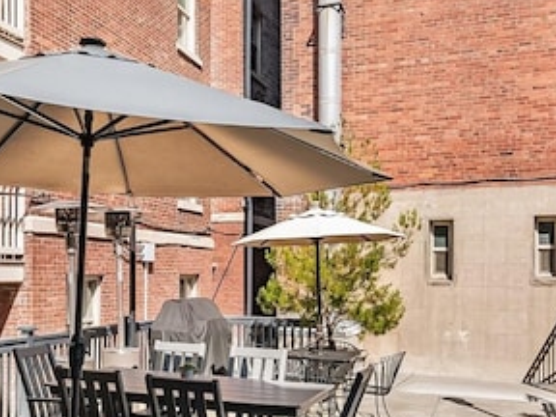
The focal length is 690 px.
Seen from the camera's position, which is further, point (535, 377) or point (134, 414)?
point (535, 377)

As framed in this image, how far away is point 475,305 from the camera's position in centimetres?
1160

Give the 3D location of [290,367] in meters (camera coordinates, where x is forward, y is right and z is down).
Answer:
(9.29, 0.16, 2.13)

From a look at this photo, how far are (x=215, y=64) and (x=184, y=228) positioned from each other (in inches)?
173

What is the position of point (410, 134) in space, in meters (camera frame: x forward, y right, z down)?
(12.09, 2.10, -1.18)

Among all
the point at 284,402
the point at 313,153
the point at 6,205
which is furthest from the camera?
the point at 6,205

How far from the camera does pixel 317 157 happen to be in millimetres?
3724

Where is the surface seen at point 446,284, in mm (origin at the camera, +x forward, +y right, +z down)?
(11754, 2667, 1261)

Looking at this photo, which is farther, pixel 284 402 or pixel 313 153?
pixel 284 402

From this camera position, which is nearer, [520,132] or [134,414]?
[134,414]

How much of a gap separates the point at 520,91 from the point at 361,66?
98.0 inches

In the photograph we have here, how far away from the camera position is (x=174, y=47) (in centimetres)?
1256

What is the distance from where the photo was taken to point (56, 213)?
7709mm

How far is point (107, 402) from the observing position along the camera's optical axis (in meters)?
4.43

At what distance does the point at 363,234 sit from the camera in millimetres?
8287

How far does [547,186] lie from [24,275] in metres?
7.90

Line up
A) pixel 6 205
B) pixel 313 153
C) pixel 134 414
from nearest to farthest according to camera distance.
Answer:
1. pixel 313 153
2. pixel 134 414
3. pixel 6 205

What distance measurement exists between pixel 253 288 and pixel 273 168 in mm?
10640

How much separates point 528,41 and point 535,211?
102 inches

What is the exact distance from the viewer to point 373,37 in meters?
12.4

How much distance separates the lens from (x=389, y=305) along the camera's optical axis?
10.6 meters

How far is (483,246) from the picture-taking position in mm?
11608

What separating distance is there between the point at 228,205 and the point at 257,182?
32.8ft
